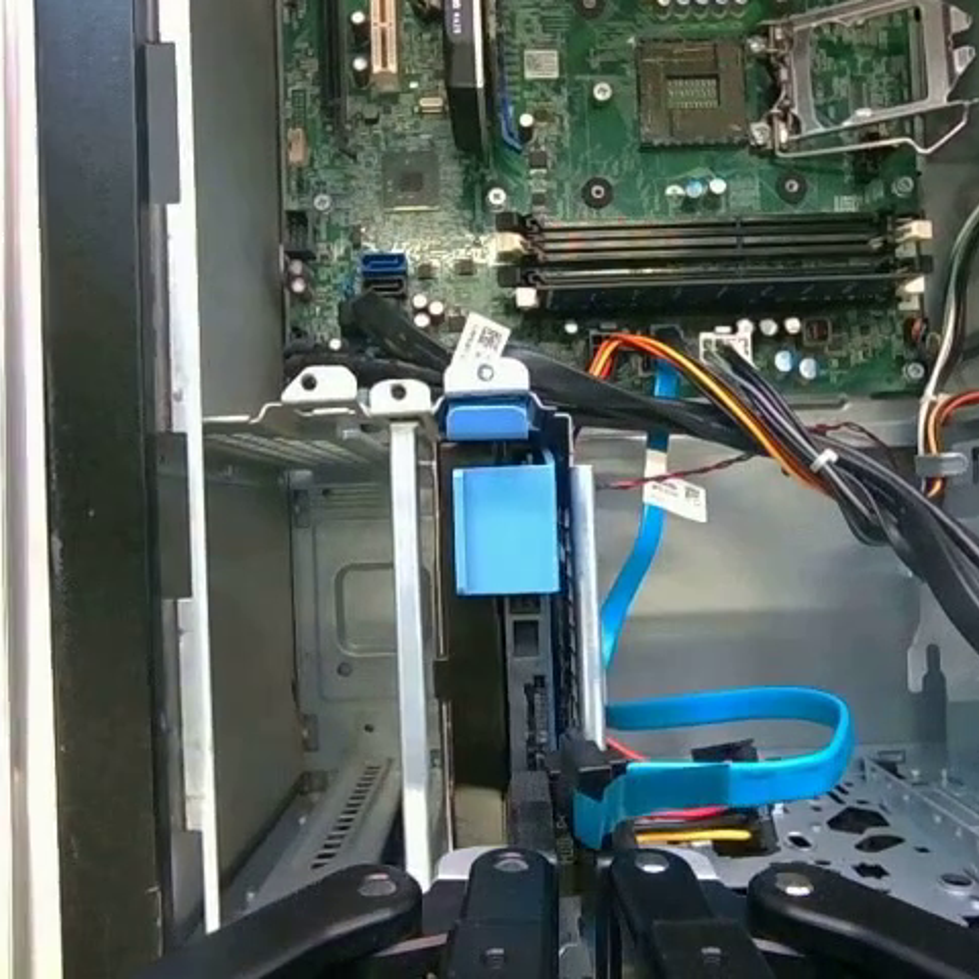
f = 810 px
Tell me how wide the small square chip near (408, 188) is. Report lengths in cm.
2.2 centimetres

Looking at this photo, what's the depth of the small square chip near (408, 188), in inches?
12.2 inches

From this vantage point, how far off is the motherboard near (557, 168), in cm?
31.1 centimetres

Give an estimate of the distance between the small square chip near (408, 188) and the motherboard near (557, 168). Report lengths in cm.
5.8 centimetres

